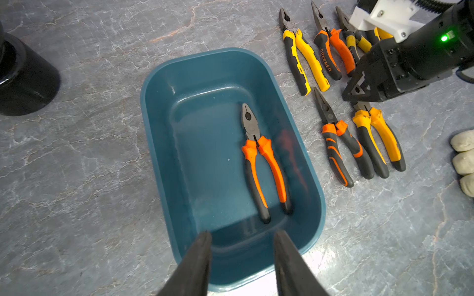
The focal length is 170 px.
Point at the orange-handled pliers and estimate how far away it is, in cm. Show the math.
Pixel: (326, 36)
Opposite edges: (316, 44), (338, 35)
Apparent size = √((338 − 316)² + (44 − 35)²) = 24 px
Real size ≈ 4.5 cm
Distance from the camera = focal length × real size / apparent size = 170 × 4.5 / 24 = 31.9 cm
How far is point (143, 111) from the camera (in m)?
0.185
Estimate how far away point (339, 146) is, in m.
0.279
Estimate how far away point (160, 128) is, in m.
0.214
